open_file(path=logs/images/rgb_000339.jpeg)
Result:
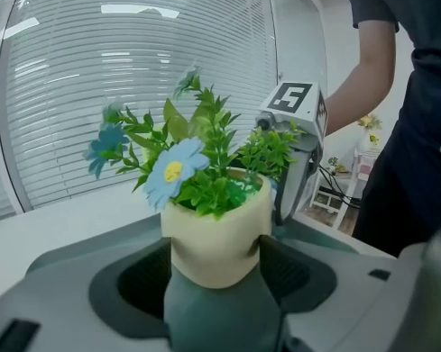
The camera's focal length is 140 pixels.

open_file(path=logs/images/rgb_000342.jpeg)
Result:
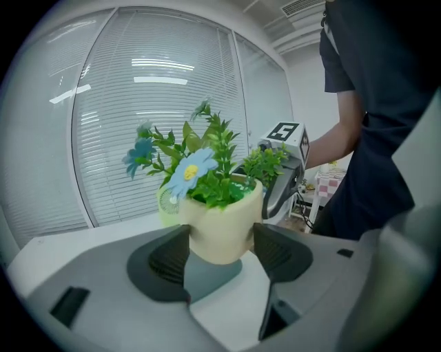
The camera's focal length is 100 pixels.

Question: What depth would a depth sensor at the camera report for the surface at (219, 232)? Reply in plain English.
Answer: The camera sees the surface at (219, 232) at a depth of 7.8 centimetres.

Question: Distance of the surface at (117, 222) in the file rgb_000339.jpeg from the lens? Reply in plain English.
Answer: The estimated depth of the surface at (117, 222) in the file rgb_000339.jpeg from the camera is 20.1 centimetres.

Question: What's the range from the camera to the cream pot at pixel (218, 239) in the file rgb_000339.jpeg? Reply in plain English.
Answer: The depth of the cream pot at pixel (218, 239) in the file rgb_000339.jpeg is 7.8 centimetres.

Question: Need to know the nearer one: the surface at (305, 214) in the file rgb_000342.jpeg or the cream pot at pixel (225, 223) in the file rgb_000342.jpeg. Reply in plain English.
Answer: Of the surface at (305, 214) in the file rgb_000342.jpeg and the cream pot at pixel (225, 223) in the file rgb_000342.jpeg, nearest the camera position is the cream pot at pixel (225, 223) in the file rgb_000342.jpeg.

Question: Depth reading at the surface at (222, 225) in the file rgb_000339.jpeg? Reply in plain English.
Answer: The surface at (222, 225) in the file rgb_000339.jpeg has a depth from the camera of 7.7 centimetres.

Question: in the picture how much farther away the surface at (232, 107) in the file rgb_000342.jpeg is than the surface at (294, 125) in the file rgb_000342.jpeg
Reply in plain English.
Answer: How much farther the surface at (232, 107) in the file rgb_000342.jpeg is than the surface at (294, 125) in the file rgb_000342.jpeg from the camera: 44.7 centimetres.

